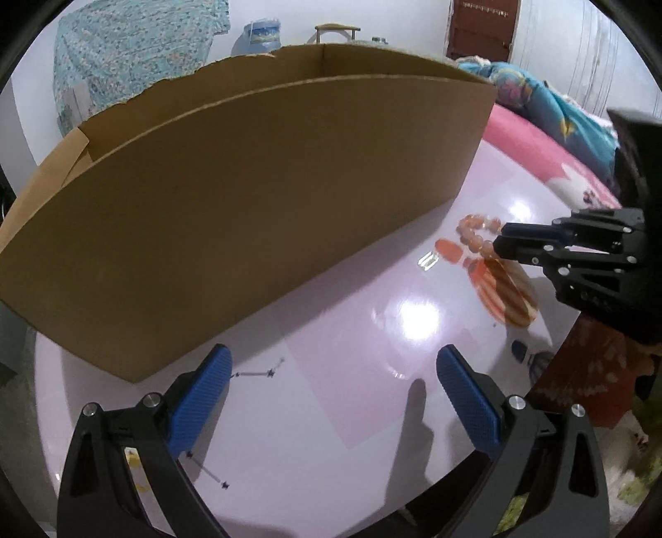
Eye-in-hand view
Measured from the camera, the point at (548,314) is 0.142 m away.
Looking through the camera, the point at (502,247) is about 0.148 m away.
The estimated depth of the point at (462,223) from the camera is 0.185 m.
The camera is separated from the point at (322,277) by 0.154 m.
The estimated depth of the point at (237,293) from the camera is 0.115 m.
